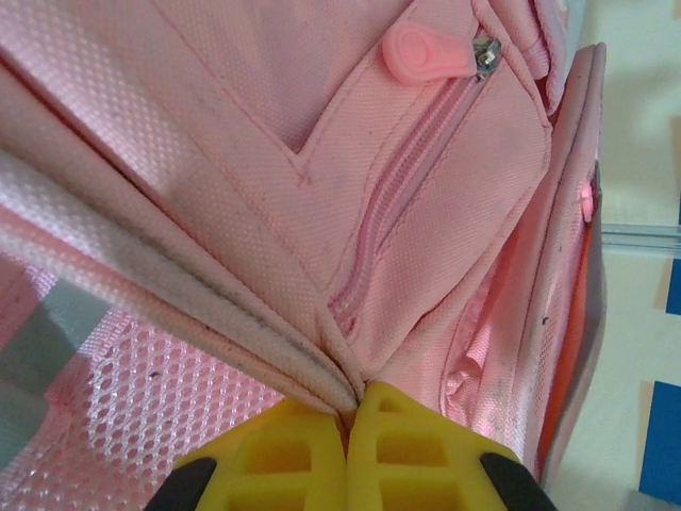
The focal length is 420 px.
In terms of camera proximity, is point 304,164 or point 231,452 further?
point 304,164

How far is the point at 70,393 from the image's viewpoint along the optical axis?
8.2 cm

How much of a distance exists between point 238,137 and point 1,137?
3.3cm

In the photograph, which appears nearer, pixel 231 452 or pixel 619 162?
pixel 231 452

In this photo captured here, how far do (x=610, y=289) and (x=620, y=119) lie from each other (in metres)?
0.315

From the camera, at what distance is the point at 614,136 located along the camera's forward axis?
0.560 meters

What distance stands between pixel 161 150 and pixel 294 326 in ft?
0.122

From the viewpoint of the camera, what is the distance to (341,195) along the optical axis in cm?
9.4

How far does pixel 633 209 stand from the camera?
2.201 ft

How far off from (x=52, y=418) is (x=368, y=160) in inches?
3.36

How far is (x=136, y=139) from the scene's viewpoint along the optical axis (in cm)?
6.0

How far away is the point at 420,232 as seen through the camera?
0.111 m

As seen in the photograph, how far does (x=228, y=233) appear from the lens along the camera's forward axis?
0.228ft

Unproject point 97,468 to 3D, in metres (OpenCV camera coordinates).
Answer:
(-0.050, 0.044, 0.085)

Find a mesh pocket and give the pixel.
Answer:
(138,390)

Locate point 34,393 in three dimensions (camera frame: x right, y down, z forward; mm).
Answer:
(-58, 26, 78)

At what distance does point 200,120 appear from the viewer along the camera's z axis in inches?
2.64
